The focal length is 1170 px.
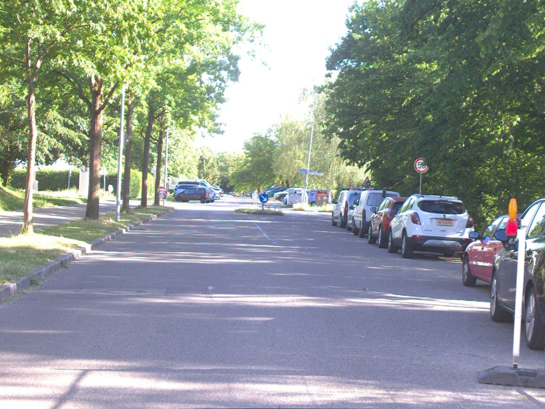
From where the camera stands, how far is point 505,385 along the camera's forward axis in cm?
950

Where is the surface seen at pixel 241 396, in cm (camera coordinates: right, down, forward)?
(-23, 144, 879)

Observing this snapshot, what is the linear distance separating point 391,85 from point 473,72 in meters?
19.8

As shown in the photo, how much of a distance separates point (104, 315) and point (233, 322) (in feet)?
5.39

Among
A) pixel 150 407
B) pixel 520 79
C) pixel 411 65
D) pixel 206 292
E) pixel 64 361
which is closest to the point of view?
pixel 150 407

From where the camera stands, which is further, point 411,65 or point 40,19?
point 411,65

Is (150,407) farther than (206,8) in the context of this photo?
No

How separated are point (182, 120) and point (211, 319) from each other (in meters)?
61.5

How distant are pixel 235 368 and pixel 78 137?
51.2 metres

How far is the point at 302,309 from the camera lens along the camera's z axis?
49.8 feet

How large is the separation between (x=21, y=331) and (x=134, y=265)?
1031cm

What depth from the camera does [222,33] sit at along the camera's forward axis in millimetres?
34806

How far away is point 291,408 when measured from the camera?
8.37 m

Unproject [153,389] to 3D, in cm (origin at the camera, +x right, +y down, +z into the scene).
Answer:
(-92, 142, 899)

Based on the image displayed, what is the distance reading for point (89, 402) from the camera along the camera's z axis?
8.47 m

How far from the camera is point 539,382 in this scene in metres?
9.48

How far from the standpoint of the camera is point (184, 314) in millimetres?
14201

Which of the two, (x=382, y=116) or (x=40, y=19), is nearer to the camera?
(x=40, y=19)

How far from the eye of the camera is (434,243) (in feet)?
95.5

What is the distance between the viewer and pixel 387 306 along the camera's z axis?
15.9 m

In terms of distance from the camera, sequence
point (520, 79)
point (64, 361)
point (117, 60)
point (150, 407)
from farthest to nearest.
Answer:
point (520, 79) → point (117, 60) → point (64, 361) → point (150, 407)

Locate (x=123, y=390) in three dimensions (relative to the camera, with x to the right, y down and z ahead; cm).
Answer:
(-114, 142, 895)

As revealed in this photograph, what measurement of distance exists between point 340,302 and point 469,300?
2.83 m
